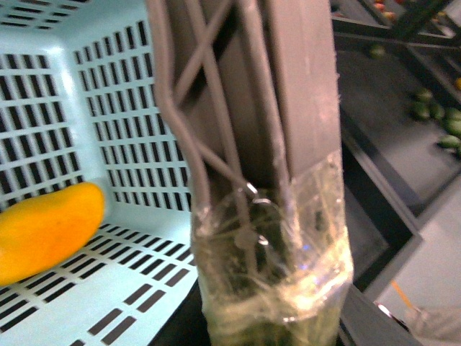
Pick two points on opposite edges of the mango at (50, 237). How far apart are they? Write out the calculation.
Real size ≈ 6.3 cm
Endpoints: (35, 198), (60, 262)
Apparent size = sqrt((60 - 35)^2 + (262 - 198)^2) = 69 px
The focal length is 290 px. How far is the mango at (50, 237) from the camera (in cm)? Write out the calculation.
Depth = focal length * real size / apparent size = 290 * 6.3 / 69 = 26.5 cm
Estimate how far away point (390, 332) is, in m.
0.067
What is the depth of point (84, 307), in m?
0.216
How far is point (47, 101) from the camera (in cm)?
28.3
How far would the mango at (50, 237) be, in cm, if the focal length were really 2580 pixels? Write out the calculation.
Depth = focal length * real size / apparent size = 2580 * 6.3 / 69 = 235.6 cm
